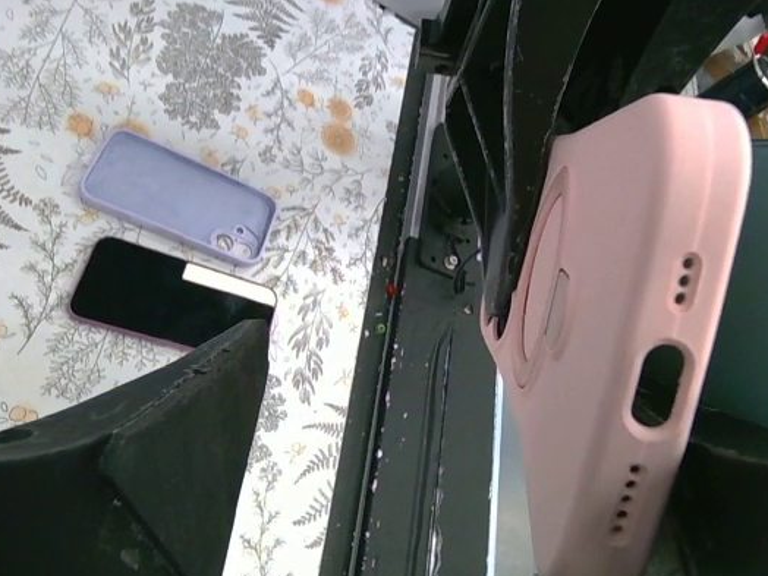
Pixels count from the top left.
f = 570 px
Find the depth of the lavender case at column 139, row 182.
The distance between the lens and the lavender case at column 139, row 182 is 18.6 in.
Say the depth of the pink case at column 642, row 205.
The camera sees the pink case at column 642, row 205 at a depth of 2.9 in.
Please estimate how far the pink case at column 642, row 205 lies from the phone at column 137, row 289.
The phone at column 137, row 289 lies at a distance from the pink case at column 642, row 205 of about 17.0 in.
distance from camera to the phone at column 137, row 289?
The phone at column 137, row 289 lies at roughly 17.1 in from the camera.
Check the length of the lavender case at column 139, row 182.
The estimate for the length of the lavender case at column 139, row 182 is 6.0 in.
